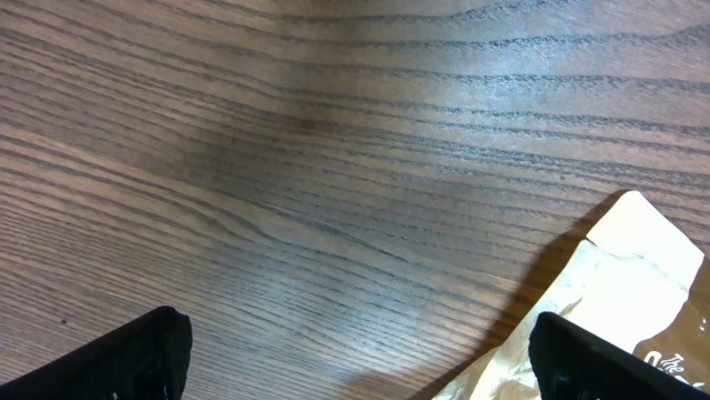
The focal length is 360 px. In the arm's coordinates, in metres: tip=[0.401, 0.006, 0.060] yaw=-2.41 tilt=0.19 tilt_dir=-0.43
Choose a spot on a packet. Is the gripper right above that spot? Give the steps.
Packet: pixel (625, 292)
Where the gripper would land: (366, 236)
Gap right in the image: about 0.113 m
Gap up in the image: about -0.021 m
Image right, in the arm's axes = (cos(yaw), sin(yaw)) = (cos(-2.41), sin(-2.41)) = (-0.744, -0.668)
Image up, in the arm's axes = (-sin(yaw), cos(yaw)) = (0.668, -0.744)
Move = gap right * image right + gap up * image up = 0.113 * (-0.744, -0.668) + (-0.021) * (0.668, -0.744) = (-0.098, -0.060) m
New position = tip + move = (0.401, 0.006) + (-0.098, -0.060) = (0.303, -0.054) m
Length of the move = sqrt((-0.098)^2 + (-0.060)^2) = 0.115 m
Lined up (within 0.02 m)? 0.115 >= 0.02, so no
